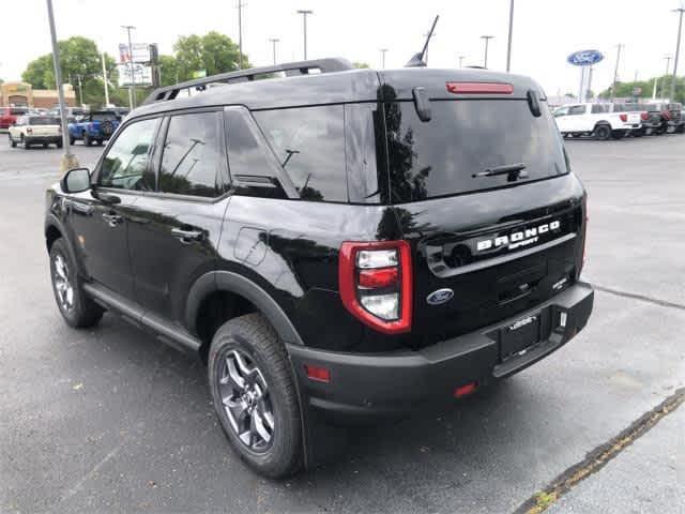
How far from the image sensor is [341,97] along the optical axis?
7.88 ft

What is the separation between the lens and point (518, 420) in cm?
331

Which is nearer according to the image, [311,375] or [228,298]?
[311,375]

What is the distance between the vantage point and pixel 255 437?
2.87 metres

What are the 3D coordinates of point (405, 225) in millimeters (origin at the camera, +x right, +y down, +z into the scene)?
(245, -123, 2258)

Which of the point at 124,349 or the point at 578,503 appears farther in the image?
the point at 124,349

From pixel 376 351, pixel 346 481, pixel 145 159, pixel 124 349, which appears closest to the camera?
pixel 376 351

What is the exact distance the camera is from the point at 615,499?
260cm

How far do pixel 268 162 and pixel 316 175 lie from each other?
0.32 m

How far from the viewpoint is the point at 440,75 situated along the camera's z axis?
2553mm

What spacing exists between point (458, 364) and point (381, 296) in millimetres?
454

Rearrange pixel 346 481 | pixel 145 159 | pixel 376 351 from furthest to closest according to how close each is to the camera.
pixel 145 159
pixel 346 481
pixel 376 351

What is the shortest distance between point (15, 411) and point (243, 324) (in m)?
1.78

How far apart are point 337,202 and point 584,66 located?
51379 millimetres

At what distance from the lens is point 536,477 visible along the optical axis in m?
2.78

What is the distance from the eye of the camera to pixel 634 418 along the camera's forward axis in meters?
3.29

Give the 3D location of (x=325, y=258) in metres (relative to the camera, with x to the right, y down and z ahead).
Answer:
(-0.07, 0.01, 2.32)

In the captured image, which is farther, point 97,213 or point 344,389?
point 97,213

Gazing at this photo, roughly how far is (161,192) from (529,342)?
2.20 metres

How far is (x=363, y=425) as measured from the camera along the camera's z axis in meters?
2.44

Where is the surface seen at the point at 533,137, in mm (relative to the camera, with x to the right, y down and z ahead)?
(990, -618, 2992)

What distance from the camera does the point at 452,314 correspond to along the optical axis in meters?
2.44

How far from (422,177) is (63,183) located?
2998 mm
